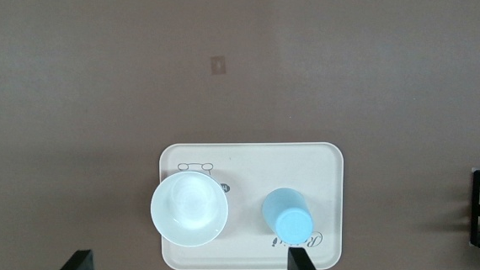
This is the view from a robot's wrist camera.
Relative to the gripper, the tray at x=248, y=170 is on the right.
The distance between the lens and the tray is 55 cm.
Along the camera's viewing axis, the light blue cup is 47 cm out.
Relative to my fingers, the light blue cup is on my right.
